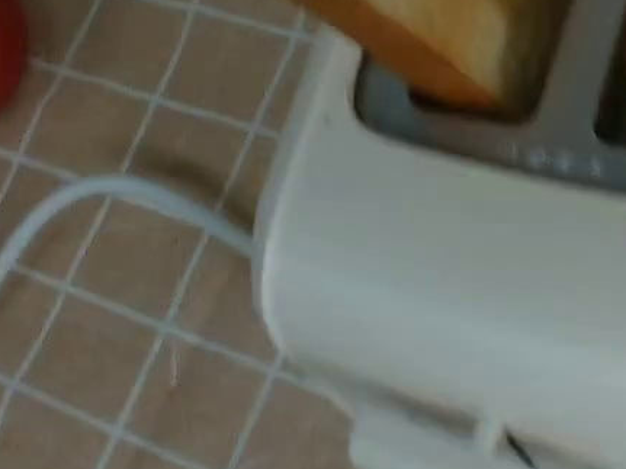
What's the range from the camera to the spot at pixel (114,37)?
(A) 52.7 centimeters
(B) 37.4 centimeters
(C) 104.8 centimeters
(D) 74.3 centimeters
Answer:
(A)
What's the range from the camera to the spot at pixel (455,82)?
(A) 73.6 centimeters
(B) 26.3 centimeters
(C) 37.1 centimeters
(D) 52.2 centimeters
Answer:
(B)
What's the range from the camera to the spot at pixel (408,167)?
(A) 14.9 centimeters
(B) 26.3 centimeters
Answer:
(B)
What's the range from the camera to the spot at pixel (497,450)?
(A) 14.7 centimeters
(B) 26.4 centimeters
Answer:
(B)
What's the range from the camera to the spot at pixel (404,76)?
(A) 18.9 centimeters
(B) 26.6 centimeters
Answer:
(B)
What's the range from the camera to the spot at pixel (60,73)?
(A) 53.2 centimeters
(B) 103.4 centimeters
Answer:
(A)
